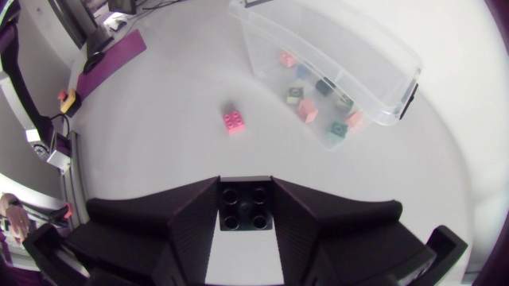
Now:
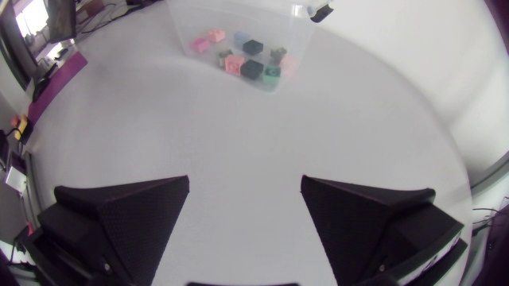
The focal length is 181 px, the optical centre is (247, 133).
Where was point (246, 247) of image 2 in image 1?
[263, 279]
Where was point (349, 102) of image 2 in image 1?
[397, 170]
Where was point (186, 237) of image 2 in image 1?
[219, 260]
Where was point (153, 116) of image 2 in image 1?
[212, 143]
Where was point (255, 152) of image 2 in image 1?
hidden
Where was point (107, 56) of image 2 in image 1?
[168, 48]
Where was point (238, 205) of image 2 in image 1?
[269, 248]
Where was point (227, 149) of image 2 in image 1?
hidden
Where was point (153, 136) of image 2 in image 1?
[208, 165]
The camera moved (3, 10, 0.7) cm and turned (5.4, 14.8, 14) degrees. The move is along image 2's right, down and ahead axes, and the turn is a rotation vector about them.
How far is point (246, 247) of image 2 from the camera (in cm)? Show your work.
Same point in image 1: (263, 279)
Lens distortion: too large to triangulate
Depth ≈ 19.1 cm
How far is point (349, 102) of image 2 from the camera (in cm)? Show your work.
Same point in image 1: (397, 170)
Lens distortion: too large to triangulate
Depth ≈ 32.3 cm
